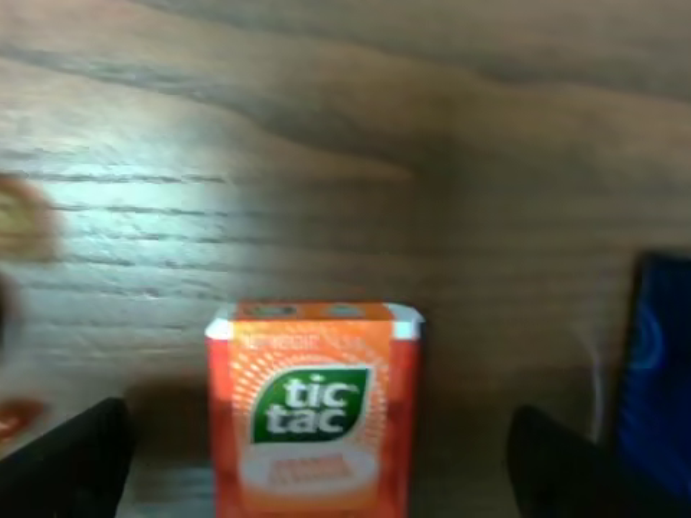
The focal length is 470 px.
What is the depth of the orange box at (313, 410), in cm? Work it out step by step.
True size ≈ 3.7 cm
Edges: (210, 410), (413, 410)
Size in the image = 413 − 210 = 203 px
Depth = focal length × true size ÷ size in the image = 470 × 3.7 ÷ 203 = 8.6 cm
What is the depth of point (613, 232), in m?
0.101
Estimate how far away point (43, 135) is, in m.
0.090
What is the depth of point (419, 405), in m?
0.103
